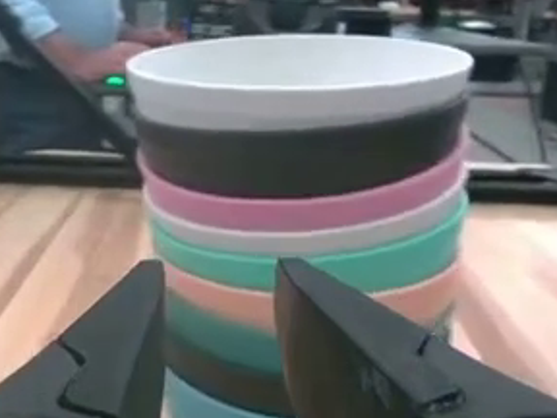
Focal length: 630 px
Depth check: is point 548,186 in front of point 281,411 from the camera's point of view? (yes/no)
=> No
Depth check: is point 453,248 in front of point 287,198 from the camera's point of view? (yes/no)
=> No
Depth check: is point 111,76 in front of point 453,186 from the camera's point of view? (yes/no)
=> No
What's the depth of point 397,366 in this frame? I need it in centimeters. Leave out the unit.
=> 7
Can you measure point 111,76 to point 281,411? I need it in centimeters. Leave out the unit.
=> 91
